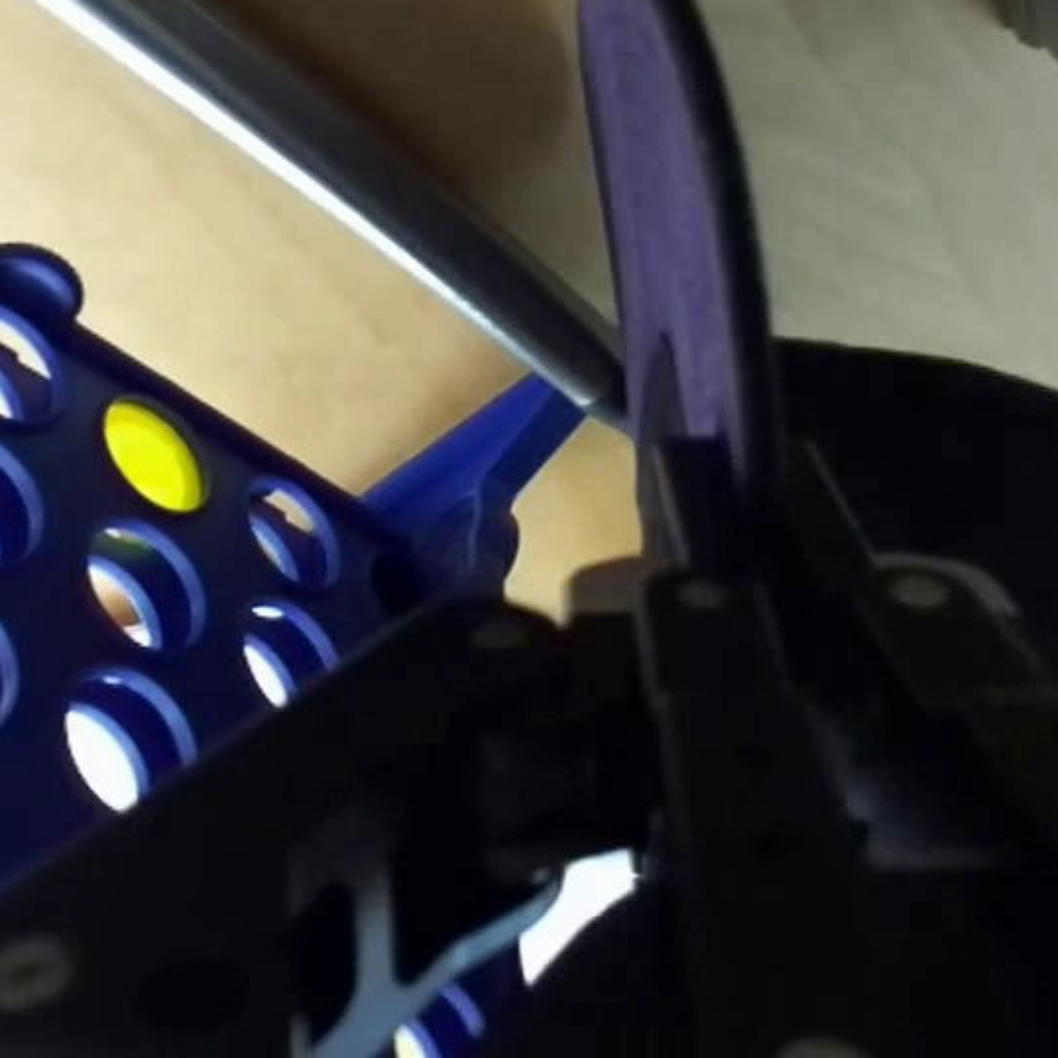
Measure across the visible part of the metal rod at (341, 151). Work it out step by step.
Real span ≈ 1.9 cm
Edge pixels: (306, 196), (365, 122)
Span in the image = √((365 − 306)² + (196 − 122)²) = 95 px
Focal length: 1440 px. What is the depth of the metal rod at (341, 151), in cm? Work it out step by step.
Distance = focal length × real span ÷ span in the image = 1440 × 1.9 ÷ 95 = 28.8 cm
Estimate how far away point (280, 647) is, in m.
0.27
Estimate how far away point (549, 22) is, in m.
0.29
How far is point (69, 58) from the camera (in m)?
0.28
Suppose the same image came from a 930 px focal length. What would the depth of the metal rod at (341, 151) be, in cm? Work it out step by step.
Distance = focal length × real span ÷ span in the image = 930 × 1.9 ÷ 95 = 18.6 cm
